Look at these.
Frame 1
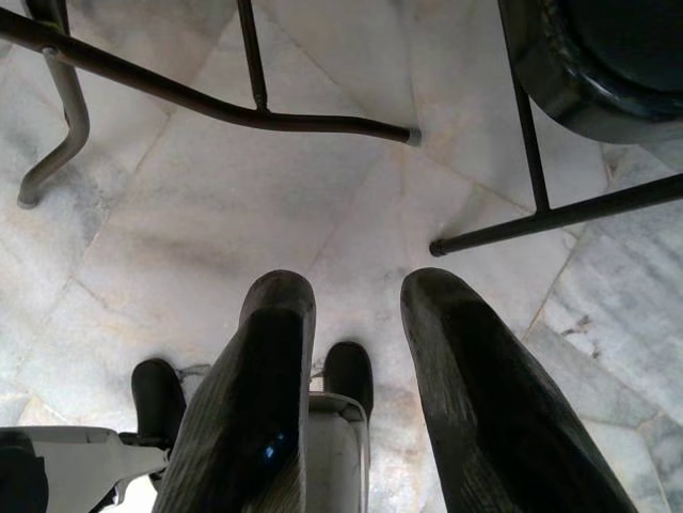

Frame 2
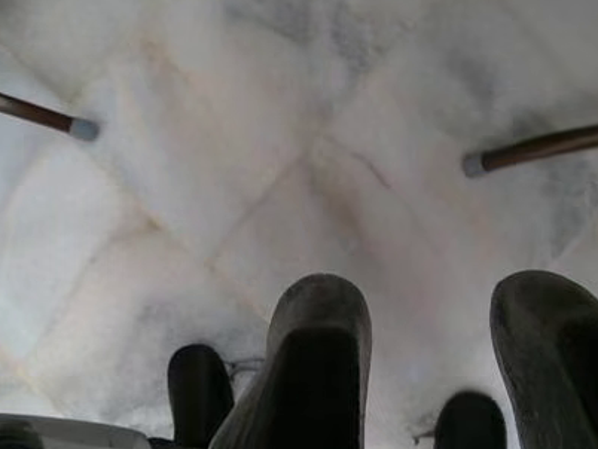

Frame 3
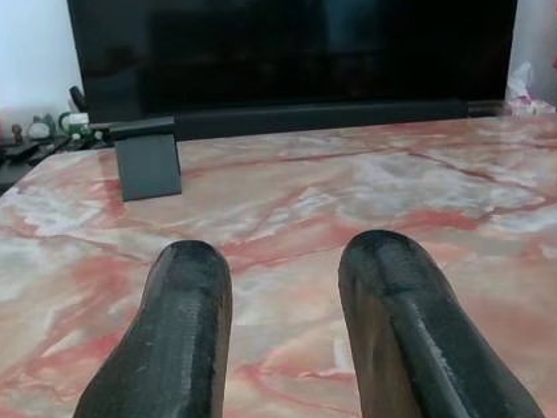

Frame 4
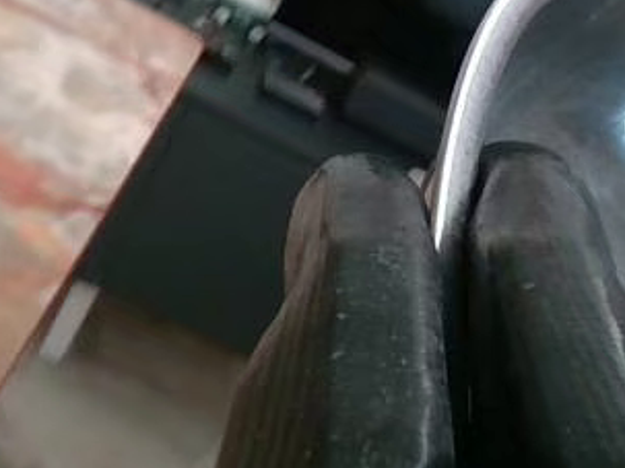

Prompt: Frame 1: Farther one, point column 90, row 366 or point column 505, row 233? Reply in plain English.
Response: Measured from the camera, the farther of point column 90, row 366 and point column 505, row 233 is point column 90, row 366.

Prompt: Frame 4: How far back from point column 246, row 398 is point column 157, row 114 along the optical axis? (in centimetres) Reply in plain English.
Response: Point column 157, row 114 is more remote from the camera than point column 246, row 398 by 50.1 centimetres.

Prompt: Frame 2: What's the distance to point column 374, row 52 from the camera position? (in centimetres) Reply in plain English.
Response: Point column 374, row 52 is at a depth of 68.1 centimetres.

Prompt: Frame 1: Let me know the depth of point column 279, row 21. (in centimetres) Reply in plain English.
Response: The camera sees point column 279, row 21 at a depth of 67.9 centimetres.

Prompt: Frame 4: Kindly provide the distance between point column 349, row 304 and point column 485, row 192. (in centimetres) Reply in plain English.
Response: The real-world distance between point column 349, row 304 and point column 485, row 192 is approximately 3.0 centimetres.

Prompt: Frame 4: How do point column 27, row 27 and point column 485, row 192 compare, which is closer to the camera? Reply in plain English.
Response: When point column 27, row 27 and point column 485, row 192 are compared by distance to the camera, the closer is point column 485, row 192.

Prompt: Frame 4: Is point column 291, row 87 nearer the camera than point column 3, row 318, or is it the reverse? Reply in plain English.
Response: From the camera's viewpoint, the closer of point column 291, row 87 and point column 3, row 318 is point column 3, row 318.

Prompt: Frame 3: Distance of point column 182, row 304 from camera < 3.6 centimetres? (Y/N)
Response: N

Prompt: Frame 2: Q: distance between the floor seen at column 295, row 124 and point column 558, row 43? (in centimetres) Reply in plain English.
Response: Going straight from the floor seen at column 295, row 124 to point column 558, row 43 covers 29.8 centimetres.

